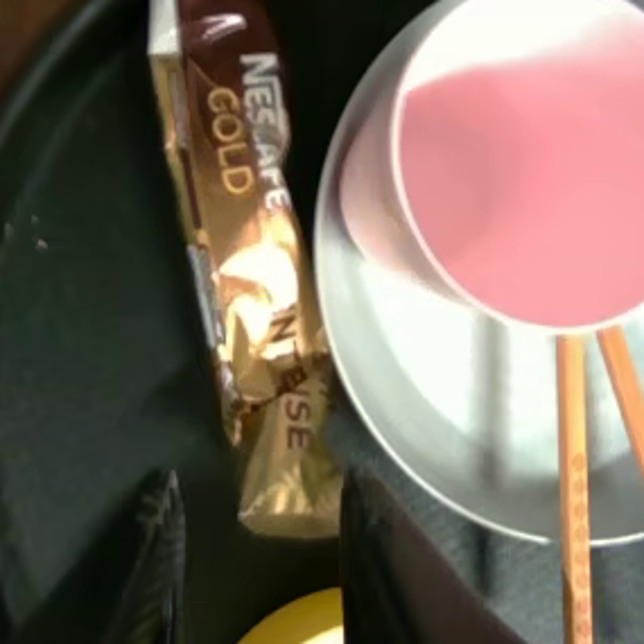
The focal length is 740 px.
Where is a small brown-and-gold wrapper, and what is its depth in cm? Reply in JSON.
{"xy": [213, 41], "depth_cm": 21.0}
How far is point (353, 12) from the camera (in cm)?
24.3
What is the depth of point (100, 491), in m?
0.22
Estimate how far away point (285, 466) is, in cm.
20.6
